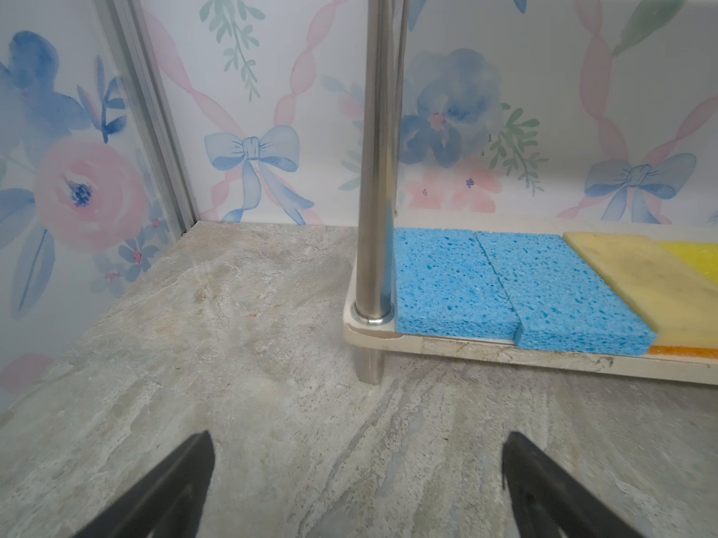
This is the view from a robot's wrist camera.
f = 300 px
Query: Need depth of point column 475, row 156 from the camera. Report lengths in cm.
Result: Roughly 44.6 cm
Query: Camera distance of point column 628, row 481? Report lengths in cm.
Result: Roughly 19.0 cm
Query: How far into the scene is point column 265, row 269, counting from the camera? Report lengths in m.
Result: Roughly 0.370 m
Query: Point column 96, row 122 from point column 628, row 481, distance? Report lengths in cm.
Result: Roughly 58.2 cm
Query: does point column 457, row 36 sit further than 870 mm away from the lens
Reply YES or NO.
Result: NO
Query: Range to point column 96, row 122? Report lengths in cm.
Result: Roughly 35.4 cm
